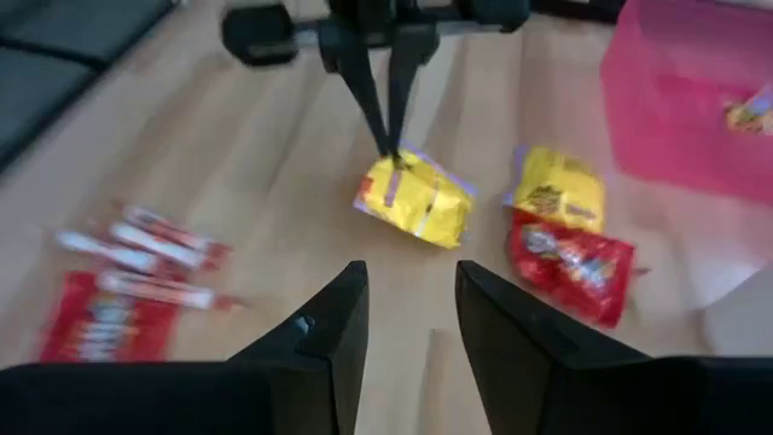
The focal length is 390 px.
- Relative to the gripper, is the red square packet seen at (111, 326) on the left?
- yes
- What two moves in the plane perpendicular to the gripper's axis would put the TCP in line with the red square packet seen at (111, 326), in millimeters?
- In the gripper's own frame, pointing the fingers straight at the red square packet seen at (111, 326) calls for a shift of 164 millimeters left and 79 millimeters down.
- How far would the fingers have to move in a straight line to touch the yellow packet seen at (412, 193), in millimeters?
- Around 153 millimeters, I'd say.
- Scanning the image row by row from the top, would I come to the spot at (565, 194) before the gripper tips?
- Yes.
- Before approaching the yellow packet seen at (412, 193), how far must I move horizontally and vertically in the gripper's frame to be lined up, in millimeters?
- The sideways and vertical offset from the gripper's axis to the yellow packet seen at (412, 193) is 7 millimeters right and 21 millimeters down.
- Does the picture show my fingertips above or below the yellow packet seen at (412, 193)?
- In the picture, the fingertips are below the yellow packet seen at (412, 193).
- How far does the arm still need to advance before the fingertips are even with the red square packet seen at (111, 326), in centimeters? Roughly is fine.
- The red square packet seen at (111, 326) is 9 centimeters ahead.
